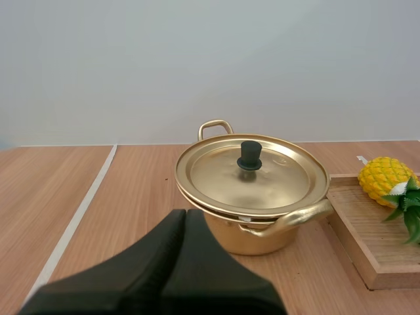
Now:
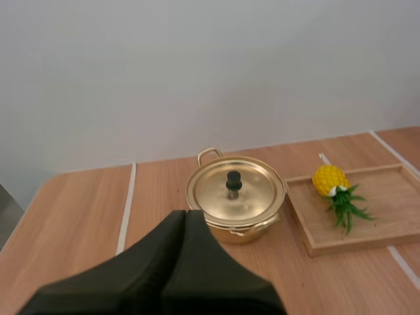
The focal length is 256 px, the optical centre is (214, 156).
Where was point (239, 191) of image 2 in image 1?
[257, 172]
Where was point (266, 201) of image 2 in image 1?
[298, 189]
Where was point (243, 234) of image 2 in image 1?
[262, 233]
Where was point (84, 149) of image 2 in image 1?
[53, 116]
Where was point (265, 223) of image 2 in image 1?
[303, 212]
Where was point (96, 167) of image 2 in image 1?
[66, 143]
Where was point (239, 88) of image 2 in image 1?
[263, 55]
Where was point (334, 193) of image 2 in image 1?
[401, 192]
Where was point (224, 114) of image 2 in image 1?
[239, 90]
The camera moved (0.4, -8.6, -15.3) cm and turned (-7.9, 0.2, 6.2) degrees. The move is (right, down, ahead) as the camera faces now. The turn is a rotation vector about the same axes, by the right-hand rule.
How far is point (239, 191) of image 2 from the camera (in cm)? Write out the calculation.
Match in image 1: (257, 172)
Lens distortion: small
With the camera's turn undone = (257, 172) rotated by (7.9, -0.2, -6.2) degrees = (256, 132)
Parallax in y = 132 - 191 = -59 px
Pixels from centre = 132 - 156 = -24 px
Depth = (focal length * move down - pixels from centre * move ahead) / parallax = (256 * (-8.6) - (-24) * (-15.3)) / (-59) = (-2201.6 - 367.2) / (-59) = -2568.8 / (-59) = 43.5 cm
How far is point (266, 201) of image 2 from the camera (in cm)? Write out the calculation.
Match in image 1: (298, 189)
Lens distortion: small
With the camera's turn undone = (298, 189) rotated by (7.9, -0.2, -6.2) degrees = (298, 144)
Parallax in y = 144 - 201 = -57 px
Pixels from centre = 144 - 156 = -12 px
Depth = (focal length * move down - pixels from centre * move ahead) / parallax = (256 * (-8.6) - (-12) * (-15.3)) / (-57) = (-2201.6 - 183.6) / (-57) = -2385.2 / (-57) = 41.8 cm
